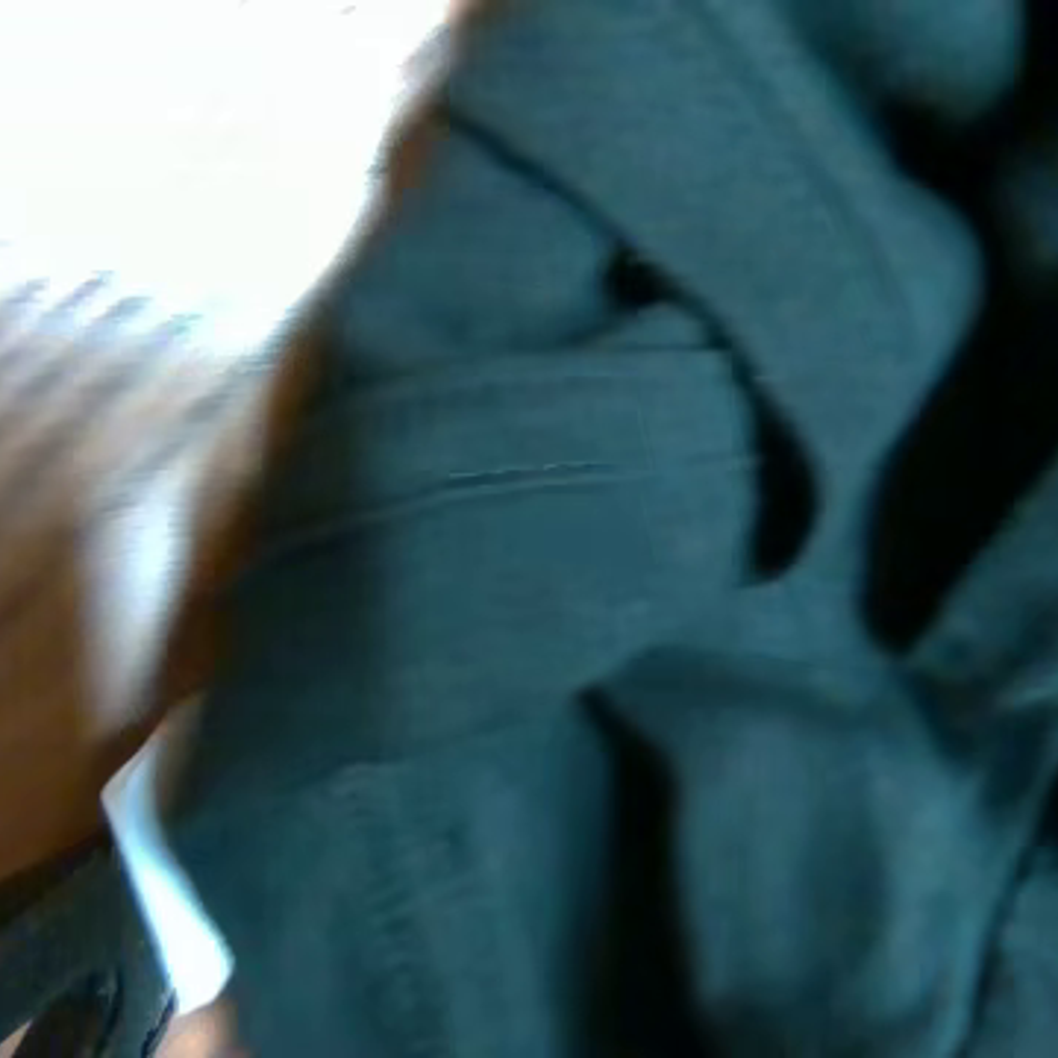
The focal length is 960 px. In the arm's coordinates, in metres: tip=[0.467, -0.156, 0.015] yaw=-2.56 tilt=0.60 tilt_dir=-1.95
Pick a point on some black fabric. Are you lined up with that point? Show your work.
Black fabric: pixel (921, 456)
Spot straight below the gripper: (552, 801)
Offset right in the image ~ 0.043 m
Offset up in the image ~ 0.040 m
Image right, in the arm's axes = (cos(yaw), sin(yaw)) = (cos(-2.56), sin(-2.56)) = (-0.836, -0.549)
Image up, in the arm's axes = (-sin(yaw), cos(yaw)) = (0.549, -0.836)
Move = offset right * image right + offset up * image up = 0.043 * (-0.836, -0.549) + 0.040 * (0.549, -0.836) = (-0.014, -0.057) m
Goal = tip + move = (0.467, -0.156) + (-0.014, -0.057) = (0.453, -0.213) m
Distance to move = sqrt((-0.014)**2 + (-0.057)**2) = 0.059 m
Lined up (within 0.02 m)? 0.059 >= 0.02, so no
